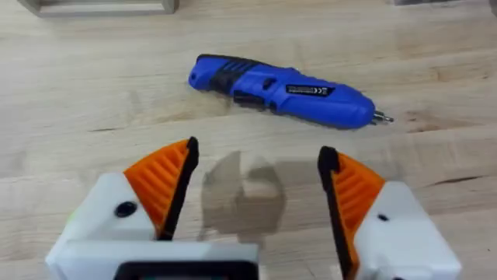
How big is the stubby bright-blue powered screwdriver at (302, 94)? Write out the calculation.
Physical size ≈ 22.1 cm
Edge pixels: (192, 69), (383, 113)
Size in pixels = √((383 − 192)² + (113 − 69)²) = 196 px
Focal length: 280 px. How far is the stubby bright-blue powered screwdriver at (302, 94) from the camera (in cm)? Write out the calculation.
Distance = focal length × physical size ÷ size in pixels = 280 × 22.1 ÷ 196 = 31.6 cm
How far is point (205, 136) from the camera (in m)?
0.332
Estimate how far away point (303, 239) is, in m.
0.303
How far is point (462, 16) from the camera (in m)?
0.354
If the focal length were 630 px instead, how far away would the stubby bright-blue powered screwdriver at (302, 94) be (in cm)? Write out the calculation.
Distance = focal length × physical size ÷ size in pixels = 630 × 22.1 ÷ 196 = 71.0 cm
